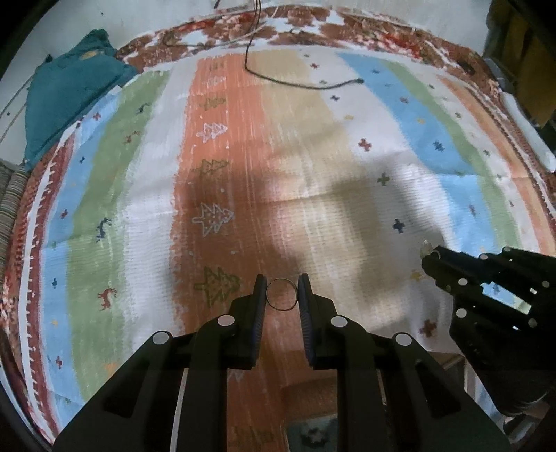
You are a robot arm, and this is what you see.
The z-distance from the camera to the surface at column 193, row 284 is 17.2 cm.
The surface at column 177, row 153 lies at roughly 22.9 cm from the camera.
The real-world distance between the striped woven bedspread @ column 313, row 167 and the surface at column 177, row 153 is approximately 16.4 cm.
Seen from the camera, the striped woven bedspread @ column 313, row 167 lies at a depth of 22.3 cm.
